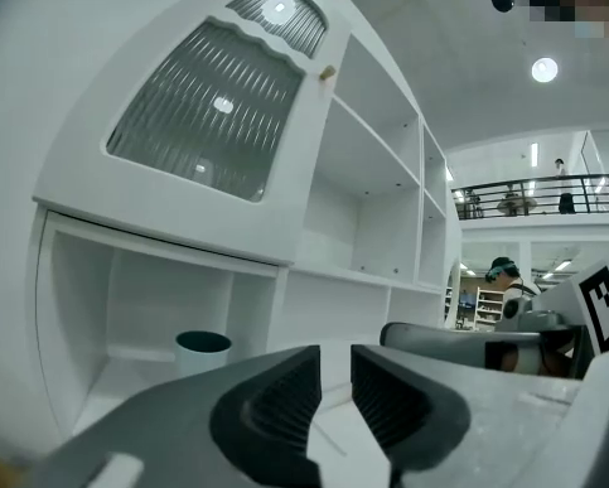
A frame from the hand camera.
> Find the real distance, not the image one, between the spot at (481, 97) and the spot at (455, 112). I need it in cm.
Looks like 59.3 centimeters.
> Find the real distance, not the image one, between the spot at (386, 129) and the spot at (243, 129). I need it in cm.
Looks like 67.2 centimeters.
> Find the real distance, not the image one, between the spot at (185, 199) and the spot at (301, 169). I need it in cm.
Looks like 14.6 centimeters.
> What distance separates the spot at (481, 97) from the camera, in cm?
The camera is 210.8 centimeters from the spot at (481, 97).
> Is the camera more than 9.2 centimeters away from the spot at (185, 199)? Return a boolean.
True
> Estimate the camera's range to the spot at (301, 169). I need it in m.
About 0.249 meters from the camera.
